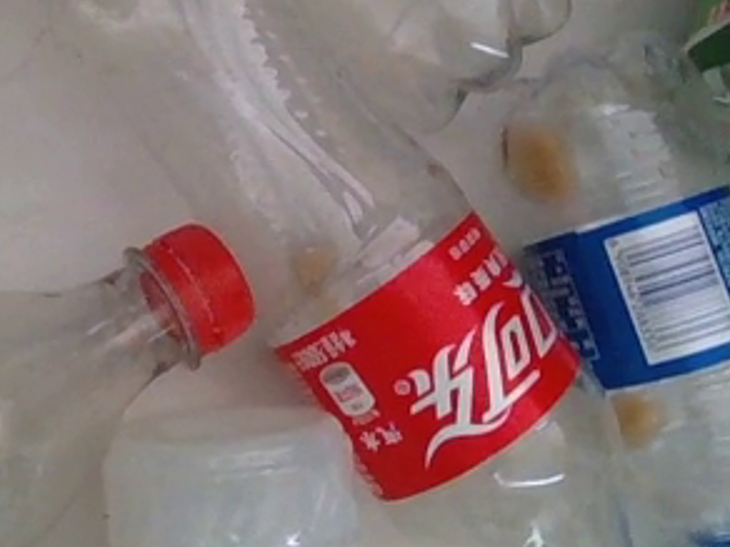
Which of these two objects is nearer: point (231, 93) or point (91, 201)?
point (231, 93)

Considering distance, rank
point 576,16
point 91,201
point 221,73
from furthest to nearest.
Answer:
1. point 576,16
2. point 91,201
3. point 221,73

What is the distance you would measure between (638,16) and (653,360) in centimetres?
13.7

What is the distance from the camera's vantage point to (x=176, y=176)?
9.05 inches

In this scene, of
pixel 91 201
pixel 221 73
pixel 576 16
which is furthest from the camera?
pixel 576 16

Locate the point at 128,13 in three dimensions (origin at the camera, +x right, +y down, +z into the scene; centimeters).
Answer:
(-5.4, -6.0, 21.7)

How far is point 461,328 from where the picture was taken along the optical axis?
22.5cm

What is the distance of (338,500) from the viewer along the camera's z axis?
21.3 cm

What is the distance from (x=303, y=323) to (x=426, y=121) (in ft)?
0.227

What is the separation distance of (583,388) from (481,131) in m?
0.095

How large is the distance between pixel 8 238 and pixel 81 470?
0.069m

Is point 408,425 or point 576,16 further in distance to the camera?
point 576,16

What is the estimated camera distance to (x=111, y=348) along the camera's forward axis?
214 millimetres

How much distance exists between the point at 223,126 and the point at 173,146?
0.044 ft

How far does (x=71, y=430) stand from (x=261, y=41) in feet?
0.322

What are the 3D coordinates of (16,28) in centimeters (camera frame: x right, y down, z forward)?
(-9.5, -6.7, 25.5)

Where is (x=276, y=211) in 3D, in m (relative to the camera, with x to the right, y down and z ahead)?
(-0.020, -0.014, 0.223)

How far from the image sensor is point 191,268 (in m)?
0.220

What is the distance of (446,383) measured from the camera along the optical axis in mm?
224

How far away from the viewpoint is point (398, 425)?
0.738 ft

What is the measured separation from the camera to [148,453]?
0.672 feet

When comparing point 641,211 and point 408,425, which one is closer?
point 408,425

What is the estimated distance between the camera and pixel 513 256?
30.6 centimetres
